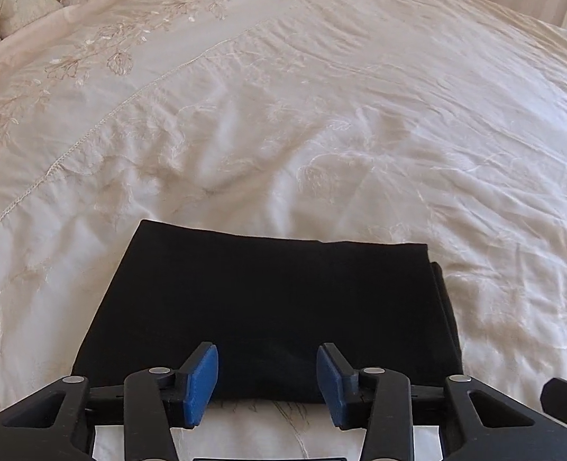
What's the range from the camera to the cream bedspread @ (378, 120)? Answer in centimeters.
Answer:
55.0
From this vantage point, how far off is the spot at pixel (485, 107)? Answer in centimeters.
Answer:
62.3
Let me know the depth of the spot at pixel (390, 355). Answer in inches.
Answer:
11.8
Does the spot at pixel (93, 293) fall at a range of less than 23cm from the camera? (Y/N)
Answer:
N.
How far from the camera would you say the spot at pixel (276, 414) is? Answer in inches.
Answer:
11.1
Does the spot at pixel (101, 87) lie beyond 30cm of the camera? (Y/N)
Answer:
Y.
